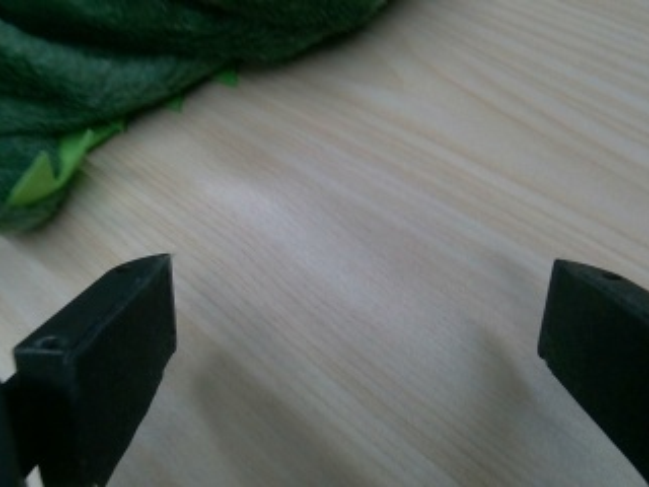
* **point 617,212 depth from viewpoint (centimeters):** 13
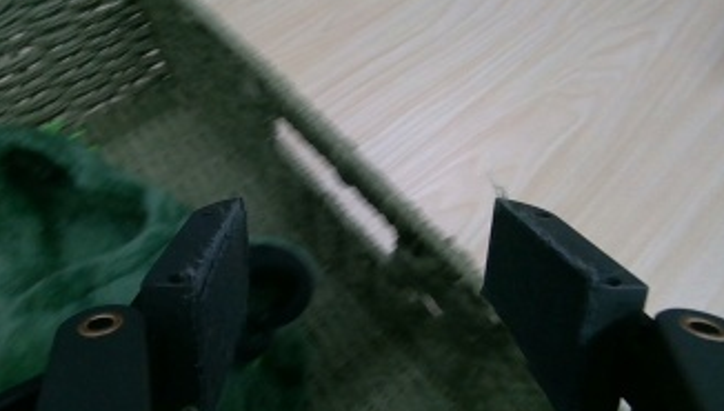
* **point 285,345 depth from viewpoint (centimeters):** 22
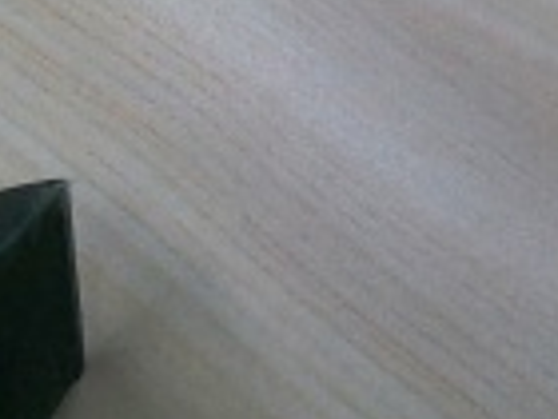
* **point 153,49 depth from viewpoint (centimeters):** 12
